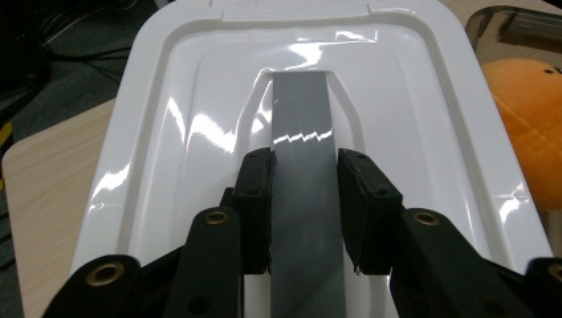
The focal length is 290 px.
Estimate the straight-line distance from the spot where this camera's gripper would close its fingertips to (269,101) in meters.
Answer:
0.04

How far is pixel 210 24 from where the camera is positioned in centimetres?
14.7

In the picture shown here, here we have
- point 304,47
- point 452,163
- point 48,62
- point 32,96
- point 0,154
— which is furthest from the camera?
point 48,62

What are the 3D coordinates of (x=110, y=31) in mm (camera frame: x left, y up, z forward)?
(919, 691, 1538)

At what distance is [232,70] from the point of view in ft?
0.44

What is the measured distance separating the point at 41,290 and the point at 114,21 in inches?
67.88

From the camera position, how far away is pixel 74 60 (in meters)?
1.42

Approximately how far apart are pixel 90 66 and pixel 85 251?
163.4 centimetres

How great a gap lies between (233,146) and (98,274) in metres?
0.07

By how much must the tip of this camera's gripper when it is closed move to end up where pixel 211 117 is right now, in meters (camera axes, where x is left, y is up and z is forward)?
(0.039, 0.025, 0.007)

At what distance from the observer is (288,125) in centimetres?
10.2

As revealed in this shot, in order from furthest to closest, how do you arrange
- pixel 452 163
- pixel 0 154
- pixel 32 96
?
1. pixel 32 96
2. pixel 0 154
3. pixel 452 163

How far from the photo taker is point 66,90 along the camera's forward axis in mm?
1313

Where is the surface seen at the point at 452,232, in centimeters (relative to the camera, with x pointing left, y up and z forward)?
(-3.8, -1.6, 6.3)

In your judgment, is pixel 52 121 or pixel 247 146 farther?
pixel 52 121

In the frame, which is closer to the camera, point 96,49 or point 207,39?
point 207,39

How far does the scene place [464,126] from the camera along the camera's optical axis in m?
0.11

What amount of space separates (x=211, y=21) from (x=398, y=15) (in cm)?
9.5

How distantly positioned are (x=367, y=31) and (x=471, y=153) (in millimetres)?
78

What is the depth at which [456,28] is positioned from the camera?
142 millimetres

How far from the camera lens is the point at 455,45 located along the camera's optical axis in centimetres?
13.5

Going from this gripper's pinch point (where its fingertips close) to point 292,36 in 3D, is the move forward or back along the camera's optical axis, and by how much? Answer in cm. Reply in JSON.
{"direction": "forward", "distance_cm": 3.0}

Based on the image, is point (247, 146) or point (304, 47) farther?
point (304, 47)

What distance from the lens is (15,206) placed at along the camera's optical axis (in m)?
0.32

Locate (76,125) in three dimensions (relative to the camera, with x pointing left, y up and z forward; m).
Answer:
(0.271, 0.045, 0.378)

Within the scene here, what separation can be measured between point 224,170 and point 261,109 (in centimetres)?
3.1

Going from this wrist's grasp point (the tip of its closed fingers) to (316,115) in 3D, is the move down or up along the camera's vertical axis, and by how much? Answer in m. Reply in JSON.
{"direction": "up", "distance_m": 0.023}
